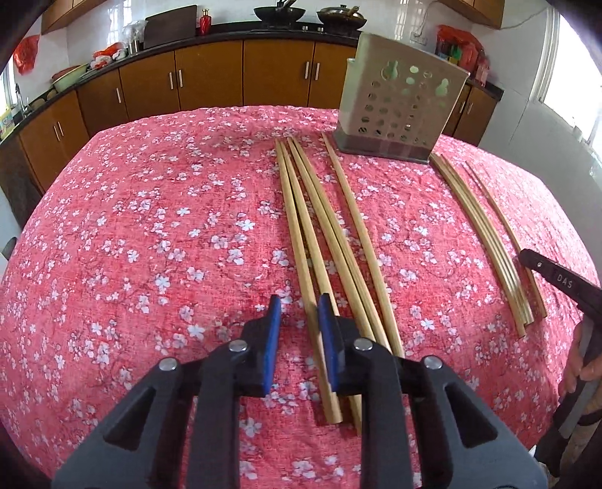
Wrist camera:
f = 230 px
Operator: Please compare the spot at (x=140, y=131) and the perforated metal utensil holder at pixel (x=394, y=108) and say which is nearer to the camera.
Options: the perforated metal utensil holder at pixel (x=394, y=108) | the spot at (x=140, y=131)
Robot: the perforated metal utensil holder at pixel (x=394, y=108)
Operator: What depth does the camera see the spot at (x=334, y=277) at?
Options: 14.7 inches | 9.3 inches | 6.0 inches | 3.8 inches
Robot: 6.0 inches
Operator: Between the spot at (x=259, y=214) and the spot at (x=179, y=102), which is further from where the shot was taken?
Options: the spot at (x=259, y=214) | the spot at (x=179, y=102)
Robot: the spot at (x=179, y=102)
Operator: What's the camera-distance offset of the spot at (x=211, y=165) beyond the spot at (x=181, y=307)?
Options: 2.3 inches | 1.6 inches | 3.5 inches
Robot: 3.5 inches
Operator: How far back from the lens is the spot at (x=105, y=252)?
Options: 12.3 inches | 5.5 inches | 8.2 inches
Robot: 5.5 inches
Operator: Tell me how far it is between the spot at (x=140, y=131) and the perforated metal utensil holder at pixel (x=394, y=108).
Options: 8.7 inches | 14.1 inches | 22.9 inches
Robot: 14.1 inches
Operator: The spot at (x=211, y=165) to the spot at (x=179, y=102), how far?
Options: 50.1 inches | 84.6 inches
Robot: 50.1 inches
